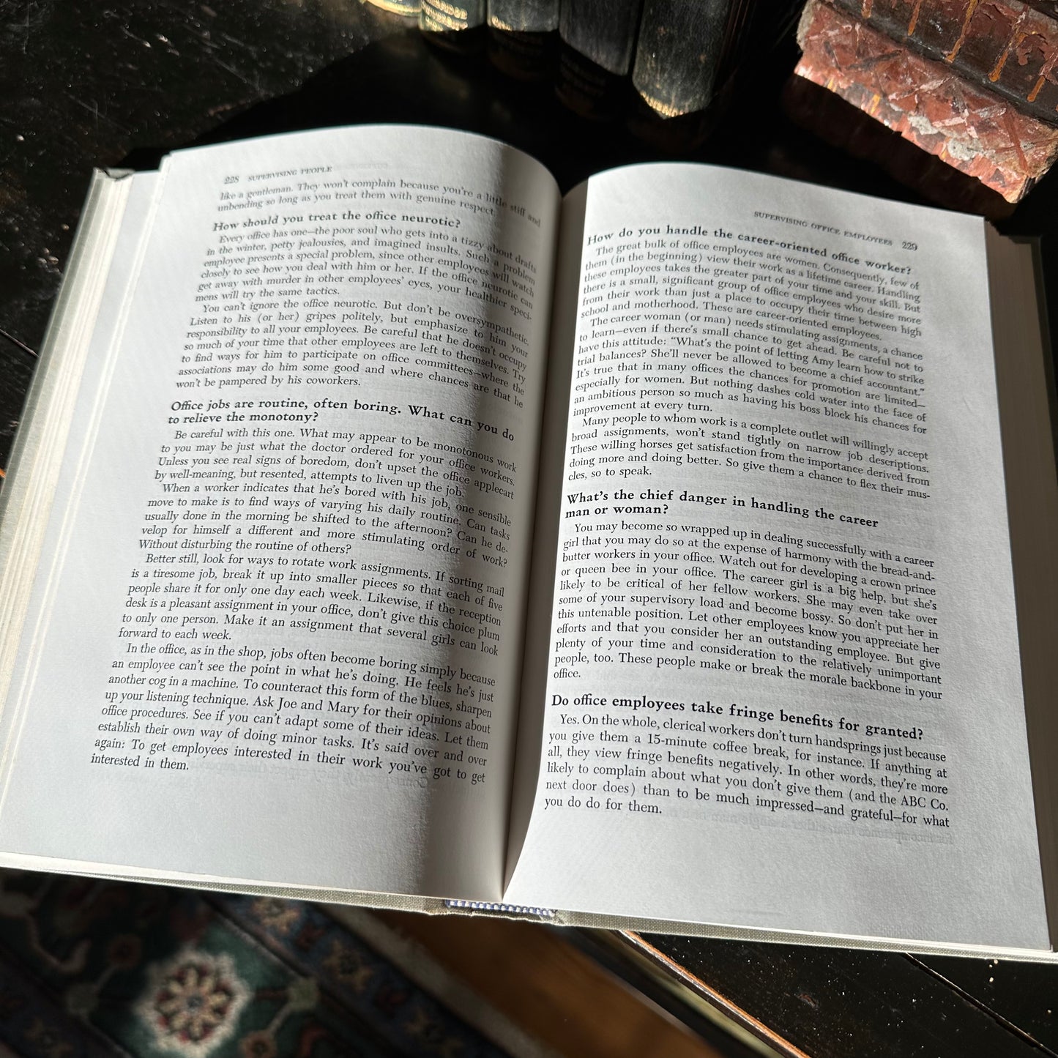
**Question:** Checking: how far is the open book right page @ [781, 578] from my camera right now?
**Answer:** Roughly 36.8 centimetres.

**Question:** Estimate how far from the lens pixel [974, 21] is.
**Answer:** Looks like 37.3 centimetres.

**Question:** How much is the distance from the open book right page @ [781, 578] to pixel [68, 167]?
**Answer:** Roughly 26.9 centimetres.

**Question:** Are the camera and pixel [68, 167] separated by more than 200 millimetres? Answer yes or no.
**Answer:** Yes.

